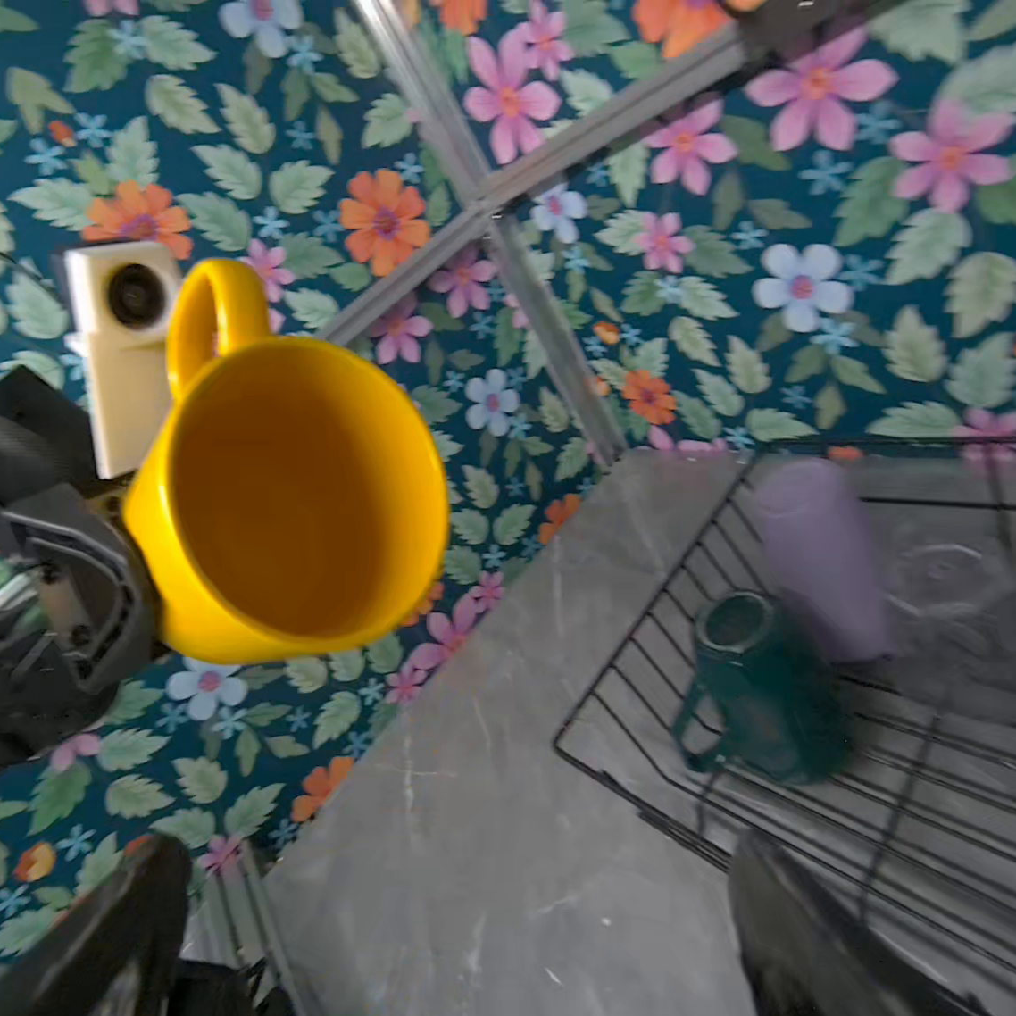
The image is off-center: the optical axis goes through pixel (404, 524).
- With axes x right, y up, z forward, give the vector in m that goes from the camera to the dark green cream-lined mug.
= (0.195, -0.095, 0.376)
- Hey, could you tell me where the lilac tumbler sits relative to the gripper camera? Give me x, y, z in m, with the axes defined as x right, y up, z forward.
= (0.245, -0.006, 0.409)
